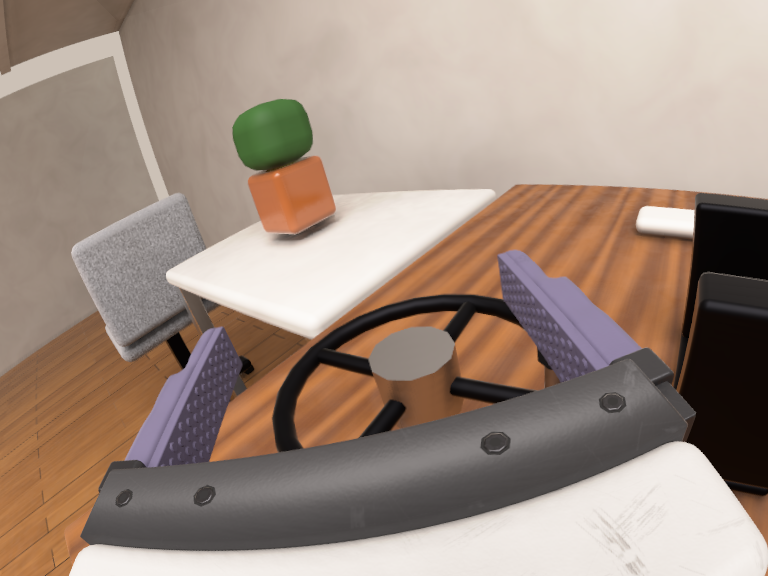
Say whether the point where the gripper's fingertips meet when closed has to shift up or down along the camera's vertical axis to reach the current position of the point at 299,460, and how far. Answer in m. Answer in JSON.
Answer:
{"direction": "down", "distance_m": 0.020}

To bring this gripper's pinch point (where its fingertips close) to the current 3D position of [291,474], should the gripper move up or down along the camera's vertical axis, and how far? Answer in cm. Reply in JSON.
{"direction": "down", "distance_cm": 2.1}

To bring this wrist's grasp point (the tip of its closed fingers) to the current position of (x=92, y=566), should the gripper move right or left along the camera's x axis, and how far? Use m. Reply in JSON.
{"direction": "left", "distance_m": 0.042}

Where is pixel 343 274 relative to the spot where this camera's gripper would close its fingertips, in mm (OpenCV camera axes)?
(-65, -34, 564)

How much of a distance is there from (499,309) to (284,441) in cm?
14.4

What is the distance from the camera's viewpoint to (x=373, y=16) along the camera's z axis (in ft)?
4.04

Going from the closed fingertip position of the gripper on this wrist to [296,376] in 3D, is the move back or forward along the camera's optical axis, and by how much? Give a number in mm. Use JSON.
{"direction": "forward", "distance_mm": 69}

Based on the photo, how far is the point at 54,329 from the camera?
3.30 m

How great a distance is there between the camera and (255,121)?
0.83m

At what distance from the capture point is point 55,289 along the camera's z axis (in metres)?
3.28

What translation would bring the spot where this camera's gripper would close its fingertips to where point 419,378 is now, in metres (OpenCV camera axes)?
(0.025, 0.031, 0.023)

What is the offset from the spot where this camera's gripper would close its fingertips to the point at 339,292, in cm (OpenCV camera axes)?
(-6.5, -0.2, 50.0)

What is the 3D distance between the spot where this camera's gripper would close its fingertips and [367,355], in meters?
0.31

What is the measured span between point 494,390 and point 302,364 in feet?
0.38

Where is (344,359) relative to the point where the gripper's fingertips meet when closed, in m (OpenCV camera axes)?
(-0.014, 0.032, 0.074)

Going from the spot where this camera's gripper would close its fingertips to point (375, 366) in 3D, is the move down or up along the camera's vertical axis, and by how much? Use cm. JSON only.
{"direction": "down", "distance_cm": 2.9}

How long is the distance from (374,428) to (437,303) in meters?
0.11

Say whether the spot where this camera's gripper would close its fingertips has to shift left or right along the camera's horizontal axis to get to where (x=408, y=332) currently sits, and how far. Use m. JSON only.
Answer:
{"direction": "right", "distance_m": 0.022}

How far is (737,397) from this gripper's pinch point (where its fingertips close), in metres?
0.22

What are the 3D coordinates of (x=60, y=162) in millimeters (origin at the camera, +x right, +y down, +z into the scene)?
(-3493, -1355, 3117)
